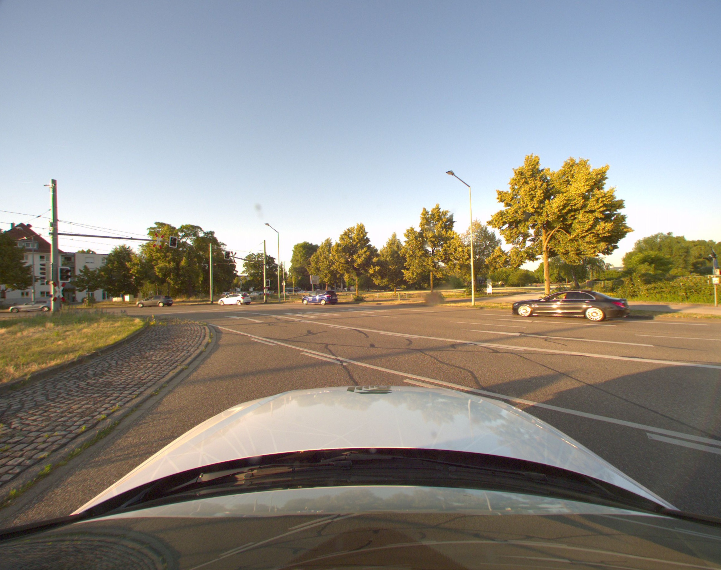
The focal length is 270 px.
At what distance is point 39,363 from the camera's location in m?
5.21

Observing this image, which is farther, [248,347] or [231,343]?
[231,343]

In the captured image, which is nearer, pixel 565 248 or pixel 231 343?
pixel 231 343

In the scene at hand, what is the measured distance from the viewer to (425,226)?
90.0 feet

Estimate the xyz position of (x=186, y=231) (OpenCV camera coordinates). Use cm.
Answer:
(-3041, -865, 4582)

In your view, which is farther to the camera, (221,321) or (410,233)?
(410,233)

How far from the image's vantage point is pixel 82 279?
37.4 metres

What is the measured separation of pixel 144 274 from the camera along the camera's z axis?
127 feet

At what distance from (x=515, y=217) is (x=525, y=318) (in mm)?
8357

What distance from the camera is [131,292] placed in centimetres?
4687

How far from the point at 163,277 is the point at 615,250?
52.8 metres

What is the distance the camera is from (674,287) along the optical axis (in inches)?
814

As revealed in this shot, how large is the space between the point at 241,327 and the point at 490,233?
29.9m

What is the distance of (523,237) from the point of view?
19.3 metres

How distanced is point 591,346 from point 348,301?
1096 inches

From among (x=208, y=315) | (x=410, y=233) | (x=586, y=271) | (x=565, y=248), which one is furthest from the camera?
(x=586, y=271)

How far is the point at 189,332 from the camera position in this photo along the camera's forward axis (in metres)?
9.63

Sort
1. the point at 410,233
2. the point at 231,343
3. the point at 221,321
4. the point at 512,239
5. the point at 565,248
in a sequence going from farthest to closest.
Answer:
1. the point at 410,233
2. the point at 512,239
3. the point at 565,248
4. the point at 221,321
5. the point at 231,343

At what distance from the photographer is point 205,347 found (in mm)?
7078

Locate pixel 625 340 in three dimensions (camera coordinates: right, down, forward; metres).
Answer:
(7.39, 1.60, 7.68)

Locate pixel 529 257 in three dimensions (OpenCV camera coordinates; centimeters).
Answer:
(1156, -178, 1906)

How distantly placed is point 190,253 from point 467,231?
3963 cm

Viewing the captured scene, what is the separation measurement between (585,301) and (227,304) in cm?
3440
